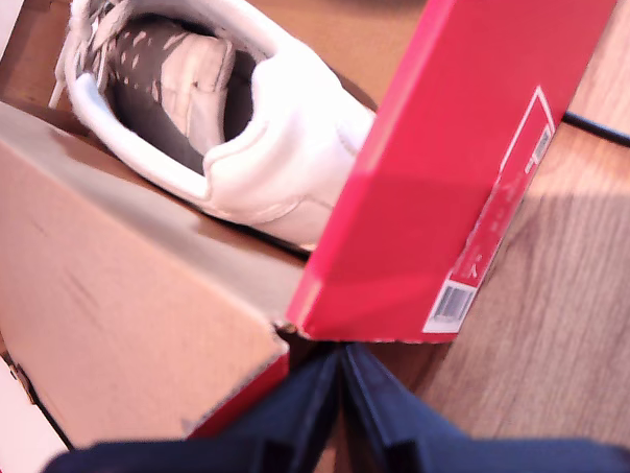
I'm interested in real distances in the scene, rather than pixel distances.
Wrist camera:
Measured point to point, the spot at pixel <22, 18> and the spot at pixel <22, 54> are 1 inch apart.
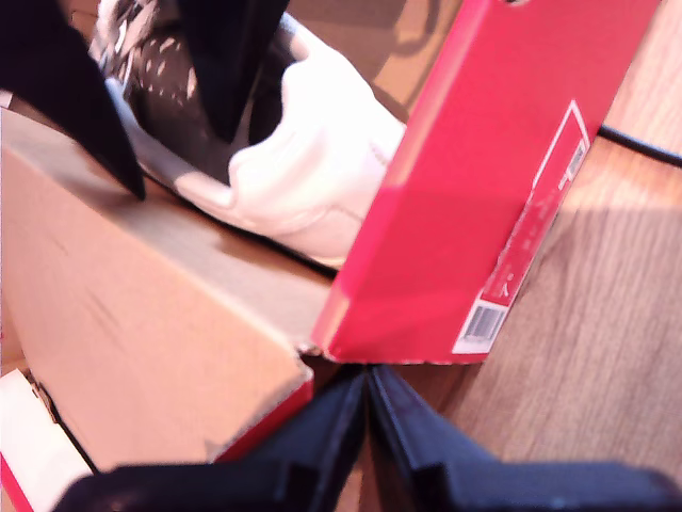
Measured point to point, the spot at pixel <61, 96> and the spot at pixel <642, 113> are 7 inches apart.
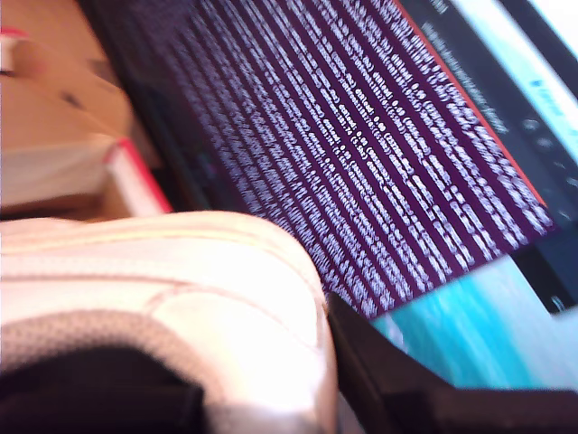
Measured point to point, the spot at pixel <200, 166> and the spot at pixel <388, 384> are 12 inches apart.
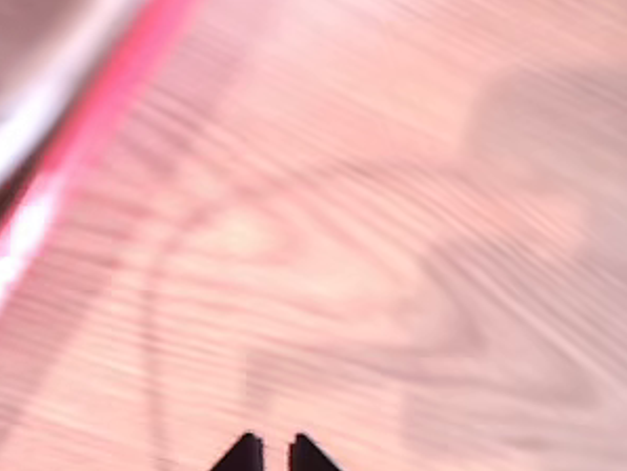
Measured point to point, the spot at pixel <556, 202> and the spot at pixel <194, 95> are 5 inches apart.
